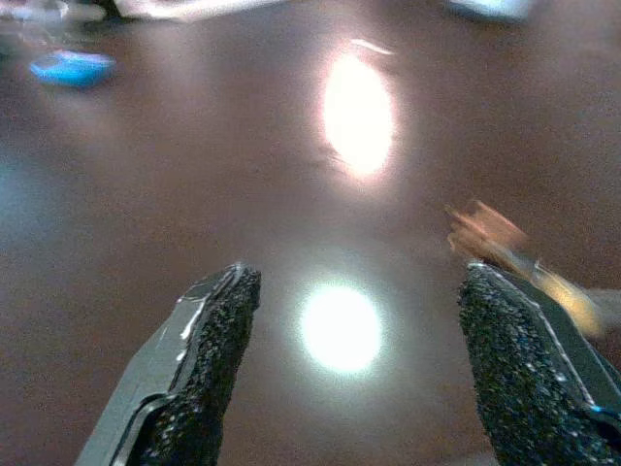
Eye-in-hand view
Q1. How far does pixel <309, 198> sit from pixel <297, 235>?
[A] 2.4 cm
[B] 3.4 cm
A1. [B] 3.4 cm

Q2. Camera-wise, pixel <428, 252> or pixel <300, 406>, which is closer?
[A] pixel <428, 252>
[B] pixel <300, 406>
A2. [B] pixel <300, 406>

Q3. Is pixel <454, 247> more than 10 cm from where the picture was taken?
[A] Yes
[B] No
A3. [A] Yes

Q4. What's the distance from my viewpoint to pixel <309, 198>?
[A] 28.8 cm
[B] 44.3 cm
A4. [A] 28.8 cm

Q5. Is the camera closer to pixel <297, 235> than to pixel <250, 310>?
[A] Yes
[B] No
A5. [B] No

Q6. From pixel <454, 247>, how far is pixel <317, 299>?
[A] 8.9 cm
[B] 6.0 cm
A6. [A] 8.9 cm

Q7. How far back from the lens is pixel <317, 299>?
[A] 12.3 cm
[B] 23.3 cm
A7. [B] 23.3 cm

